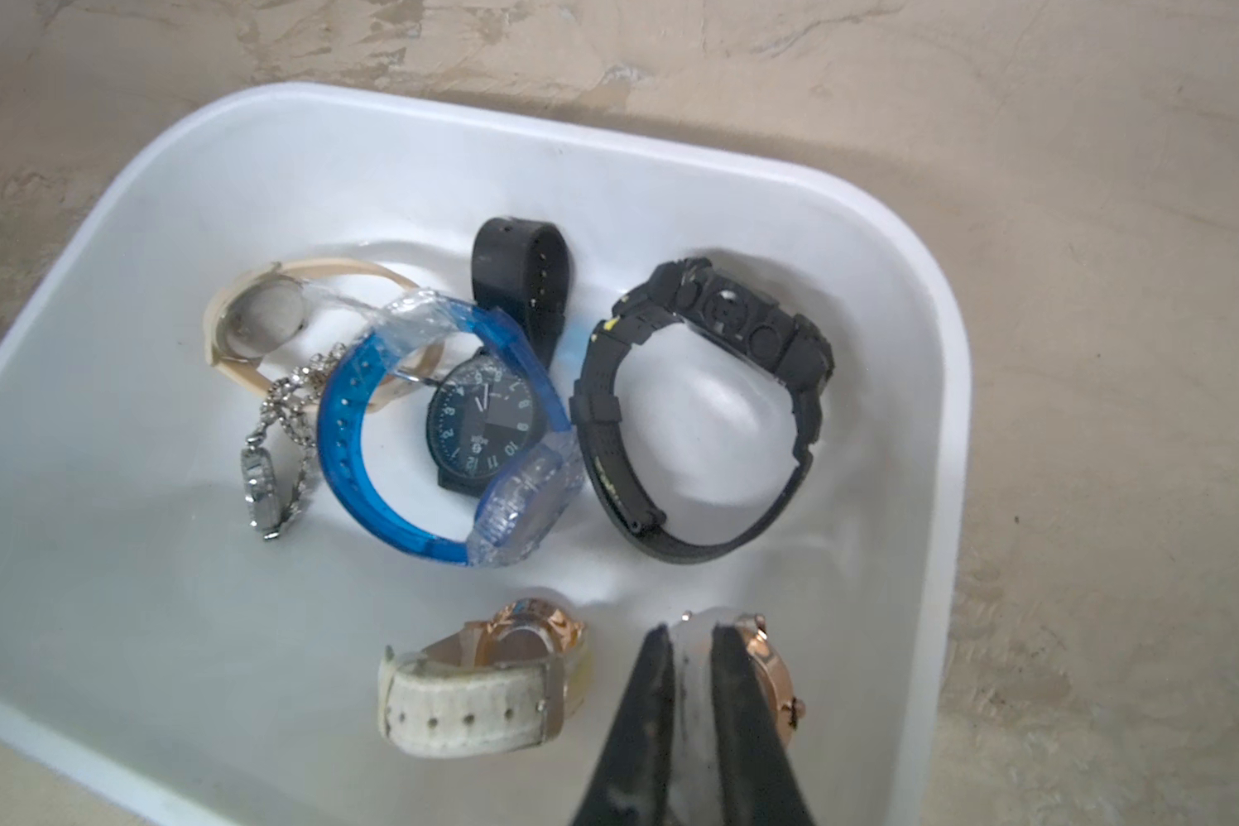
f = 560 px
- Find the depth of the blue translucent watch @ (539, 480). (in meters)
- About 0.155 meters.
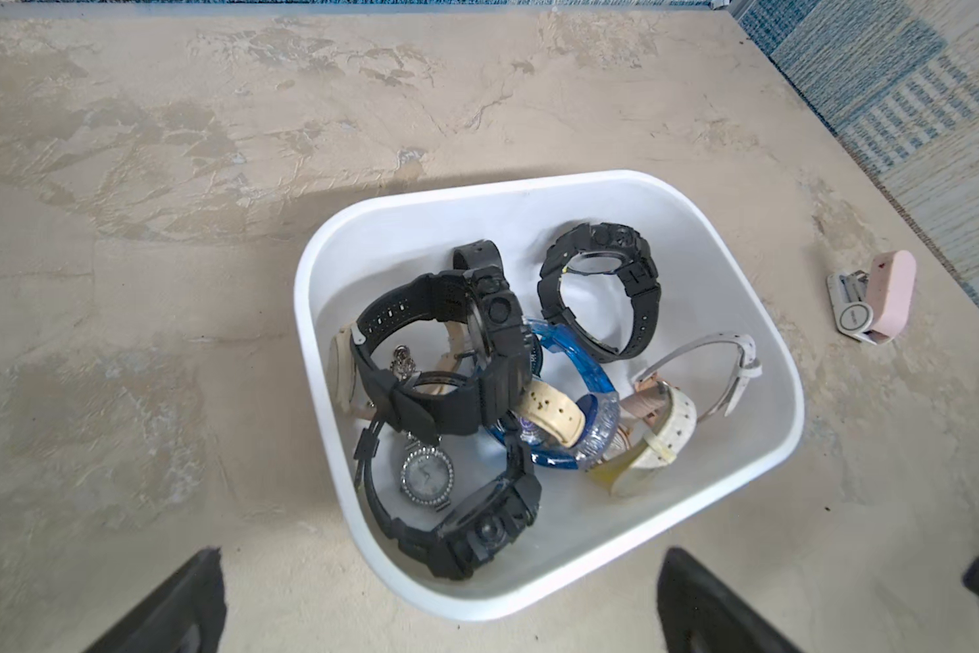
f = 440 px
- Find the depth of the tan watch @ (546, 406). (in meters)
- About 0.189 meters.
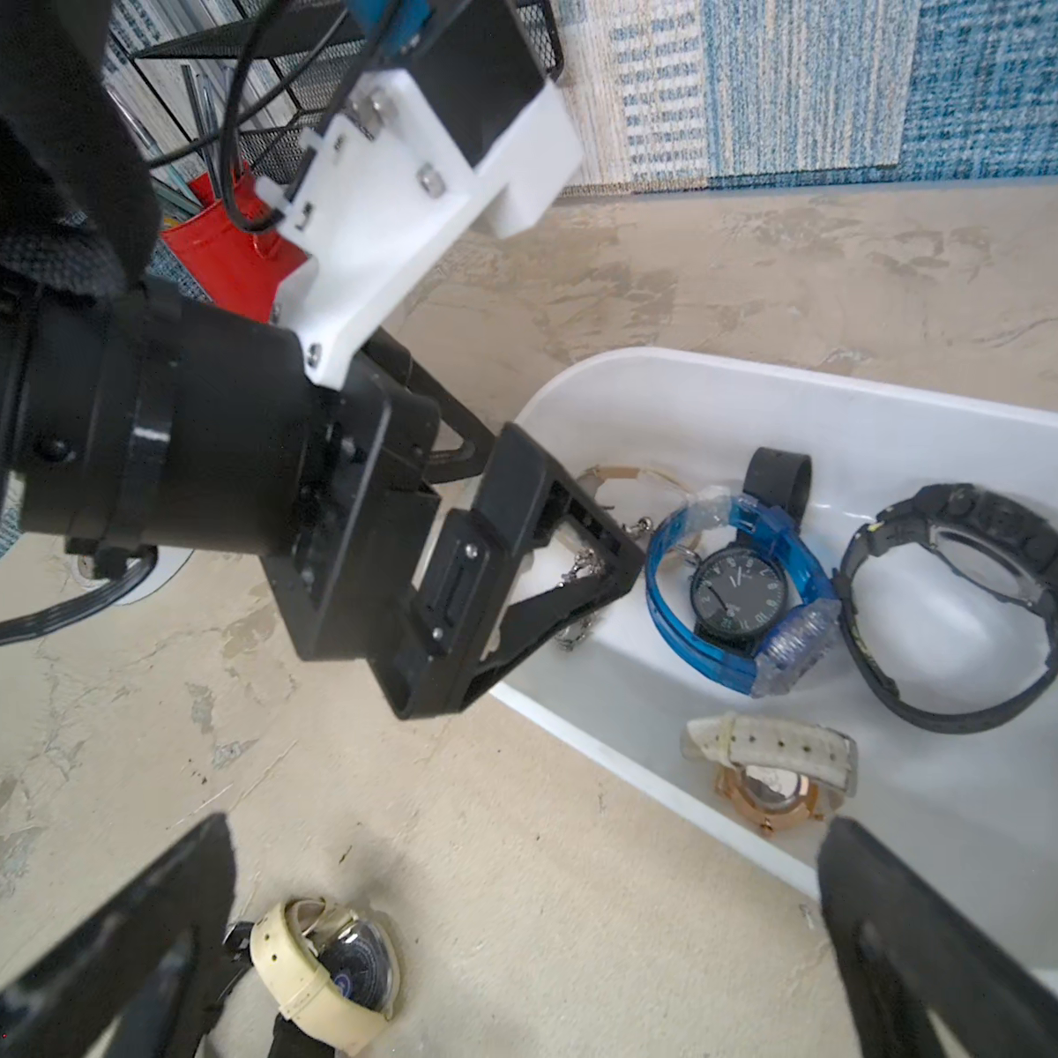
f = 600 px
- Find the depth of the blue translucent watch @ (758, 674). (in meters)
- About 0.216 meters.
